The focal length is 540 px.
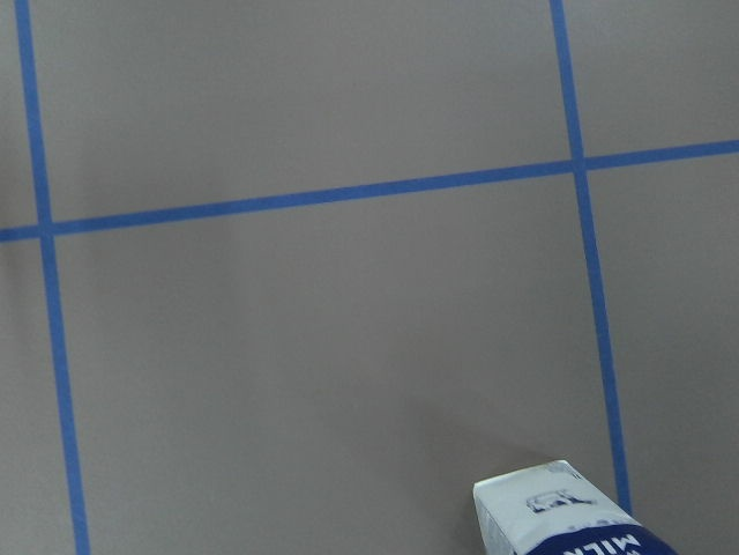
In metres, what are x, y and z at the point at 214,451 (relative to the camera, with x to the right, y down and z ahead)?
(-0.114, 0.125, 0.394)

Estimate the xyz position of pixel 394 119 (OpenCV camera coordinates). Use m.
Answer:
(0.018, -0.122, 0.408)

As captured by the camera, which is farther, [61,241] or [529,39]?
[529,39]

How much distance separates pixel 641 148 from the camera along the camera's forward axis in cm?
42.0

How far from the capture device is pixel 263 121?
402 millimetres

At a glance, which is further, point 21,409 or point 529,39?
point 529,39

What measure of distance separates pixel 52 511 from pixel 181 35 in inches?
14.19

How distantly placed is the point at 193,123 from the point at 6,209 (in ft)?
0.488

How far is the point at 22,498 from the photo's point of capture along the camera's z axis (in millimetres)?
384

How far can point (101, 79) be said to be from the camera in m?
0.395

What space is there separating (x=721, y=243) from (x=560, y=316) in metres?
0.142

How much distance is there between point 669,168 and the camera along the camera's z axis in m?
0.421

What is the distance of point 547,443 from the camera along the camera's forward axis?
1.343 ft

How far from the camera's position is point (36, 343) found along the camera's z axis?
1.271ft

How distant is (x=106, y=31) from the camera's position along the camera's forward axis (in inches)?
15.59

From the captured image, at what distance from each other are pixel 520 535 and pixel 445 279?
7.07 inches

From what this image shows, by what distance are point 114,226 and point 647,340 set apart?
41.1cm

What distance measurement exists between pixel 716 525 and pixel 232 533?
37.2 centimetres

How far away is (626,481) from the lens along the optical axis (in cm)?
41.3

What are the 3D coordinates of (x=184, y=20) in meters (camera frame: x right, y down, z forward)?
(-0.139, -0.194, 0.400)
